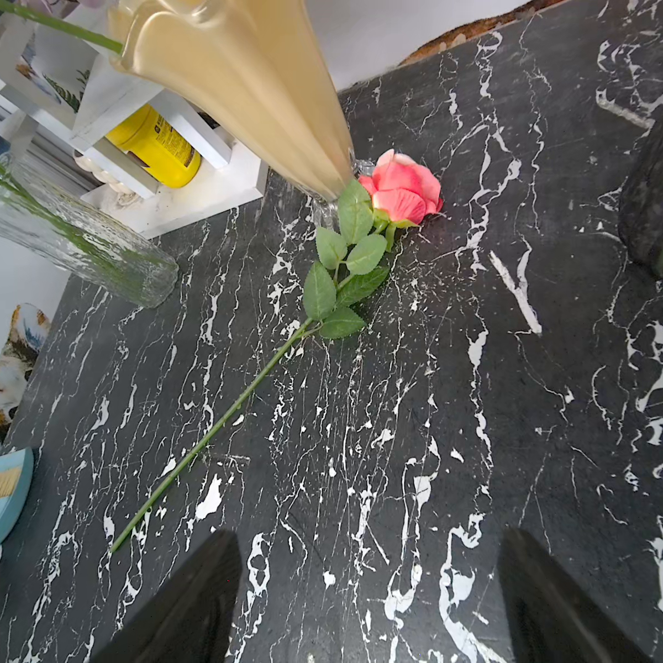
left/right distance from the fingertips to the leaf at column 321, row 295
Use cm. With respect to the gripper tips, the lateral displacement of the leaf at column 321, row 295 is 5.5 centimeters to the left.
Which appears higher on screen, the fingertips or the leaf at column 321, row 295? In the photo, the leaf at column 321, row 295 appears higher than the fingertips.
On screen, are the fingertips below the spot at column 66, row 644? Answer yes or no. No.
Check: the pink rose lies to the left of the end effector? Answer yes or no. no
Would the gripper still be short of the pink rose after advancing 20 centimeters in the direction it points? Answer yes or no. yes
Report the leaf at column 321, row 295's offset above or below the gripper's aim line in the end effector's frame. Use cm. The up/down move of the end effector in its own frame that lines it up with the leaf at column 321, row 295 is 4.2 centimeters down.
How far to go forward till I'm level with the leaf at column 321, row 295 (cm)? Along the gripper's pointing direction, the leaf at column 321, row 295 lies ahead of the fingertips by 27.9 centimeters.
